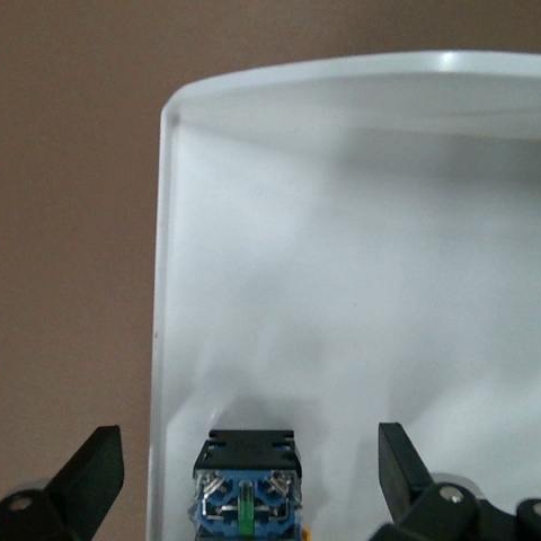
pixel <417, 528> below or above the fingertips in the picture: below
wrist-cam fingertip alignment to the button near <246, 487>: 2 mm left / 26 mm down
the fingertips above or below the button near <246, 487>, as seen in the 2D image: above
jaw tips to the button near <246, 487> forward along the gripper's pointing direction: 5 mm
